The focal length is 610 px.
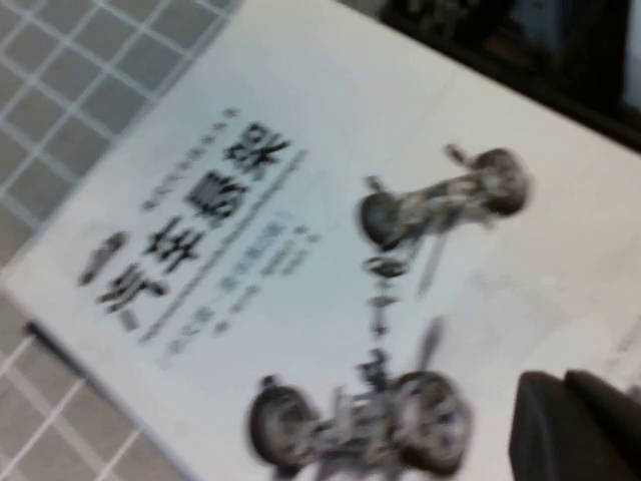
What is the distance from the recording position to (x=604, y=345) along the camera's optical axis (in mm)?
197

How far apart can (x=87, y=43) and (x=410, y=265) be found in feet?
0.664

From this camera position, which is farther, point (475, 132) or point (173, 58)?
point (173, 58)

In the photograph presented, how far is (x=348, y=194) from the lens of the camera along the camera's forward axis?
0.238 m

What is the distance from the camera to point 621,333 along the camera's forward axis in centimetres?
19.6

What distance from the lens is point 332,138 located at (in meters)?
0.248

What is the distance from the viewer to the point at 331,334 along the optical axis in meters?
0.220

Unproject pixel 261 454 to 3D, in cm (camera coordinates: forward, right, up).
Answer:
(21.1, -2.0, -7.0)

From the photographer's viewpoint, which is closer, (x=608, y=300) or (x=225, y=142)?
(x=608, y=300)

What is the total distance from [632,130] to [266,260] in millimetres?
148

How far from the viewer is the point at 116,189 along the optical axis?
0.263 metres

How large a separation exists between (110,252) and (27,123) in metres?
0.092

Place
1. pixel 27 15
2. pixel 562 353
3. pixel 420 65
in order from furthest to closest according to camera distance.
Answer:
pixel 27 15
pixel 420 65
pixel 562 353

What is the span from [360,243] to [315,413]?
0.211ft

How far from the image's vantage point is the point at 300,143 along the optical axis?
250 millimetres

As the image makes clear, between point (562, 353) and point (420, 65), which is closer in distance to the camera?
point (562, 353)

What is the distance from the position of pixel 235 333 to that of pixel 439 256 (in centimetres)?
8.1

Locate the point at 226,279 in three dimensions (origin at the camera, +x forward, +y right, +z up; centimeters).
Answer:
(23.7, -3.6, -1.0)

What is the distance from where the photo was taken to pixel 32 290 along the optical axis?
0.843 feet

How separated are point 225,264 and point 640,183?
153 mm

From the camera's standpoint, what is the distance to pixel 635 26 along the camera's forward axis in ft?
0.803

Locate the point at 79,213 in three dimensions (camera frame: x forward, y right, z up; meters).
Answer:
(0.264, -0.103, 0.017)

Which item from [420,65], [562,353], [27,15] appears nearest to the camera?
[562,353]
